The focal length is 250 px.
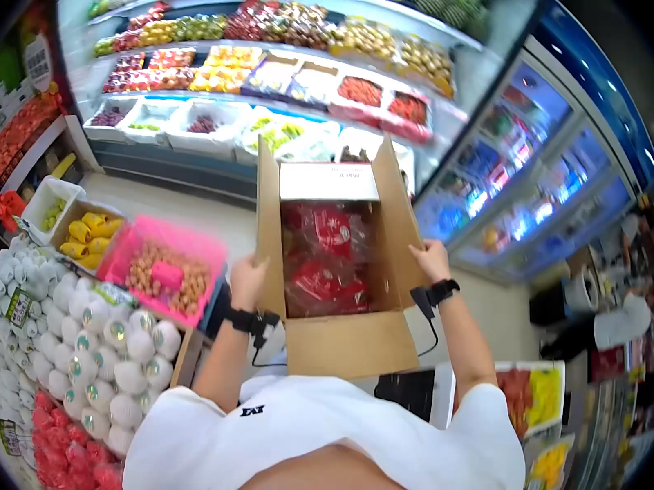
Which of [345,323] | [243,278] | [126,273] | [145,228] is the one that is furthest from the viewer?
[145,228]

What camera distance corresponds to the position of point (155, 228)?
793mm

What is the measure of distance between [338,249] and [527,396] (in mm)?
998

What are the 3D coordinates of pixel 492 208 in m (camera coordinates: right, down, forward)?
(1.144, -0.256, 1.446)

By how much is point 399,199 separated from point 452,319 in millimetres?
317

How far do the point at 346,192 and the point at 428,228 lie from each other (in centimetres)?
123.8

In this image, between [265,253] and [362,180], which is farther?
[362,180]

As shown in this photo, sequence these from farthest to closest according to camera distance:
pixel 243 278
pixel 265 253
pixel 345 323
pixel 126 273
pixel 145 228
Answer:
pixel 145 228 → pixel 126 273 → pixel 345 323 → pixel 265 253 → pixel 243 278

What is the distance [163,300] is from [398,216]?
828mm

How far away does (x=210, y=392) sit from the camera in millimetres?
355

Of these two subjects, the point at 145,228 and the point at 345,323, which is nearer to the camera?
the point at 345,323

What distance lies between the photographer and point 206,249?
79.9 cm

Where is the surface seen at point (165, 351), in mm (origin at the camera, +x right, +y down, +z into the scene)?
(-465, 305, 567)

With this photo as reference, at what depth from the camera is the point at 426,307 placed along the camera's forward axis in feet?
1.489

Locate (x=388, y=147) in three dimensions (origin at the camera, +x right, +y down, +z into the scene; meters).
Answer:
(0.165, -0.262, 0.625)

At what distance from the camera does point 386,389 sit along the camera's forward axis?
44.34 inches

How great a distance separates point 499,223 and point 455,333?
5.272 feet

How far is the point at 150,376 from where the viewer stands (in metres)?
0.493

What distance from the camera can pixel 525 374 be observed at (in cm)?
70.4

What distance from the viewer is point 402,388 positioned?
1041mm

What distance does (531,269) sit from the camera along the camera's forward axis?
168.3cm

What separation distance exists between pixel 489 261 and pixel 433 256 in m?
1.792
